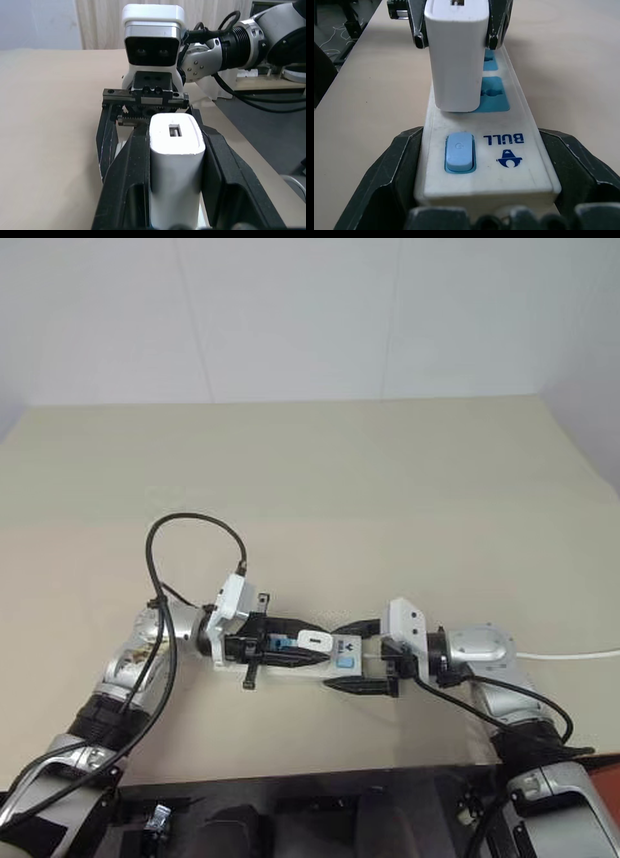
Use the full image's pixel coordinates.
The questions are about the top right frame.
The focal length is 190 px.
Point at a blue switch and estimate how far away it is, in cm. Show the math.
Position in the image: (458, 152)
Edges: (444, 152), (473, 153)
Apparent size = sqrt((473 - 444)^2 + (153 - 152)^2) = 29 px
Real size: about 1.1 cm
Depth = focal length * real size / apparent size = 190 * 1.1 / 29 = 7.2 cm
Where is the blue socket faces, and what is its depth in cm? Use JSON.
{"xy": [494, 89], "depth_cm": 10.8}
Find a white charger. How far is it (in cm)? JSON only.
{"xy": [455, 52], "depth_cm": 7.3}
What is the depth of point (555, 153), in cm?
7.5
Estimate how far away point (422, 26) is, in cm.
7.1
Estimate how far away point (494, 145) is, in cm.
8.1
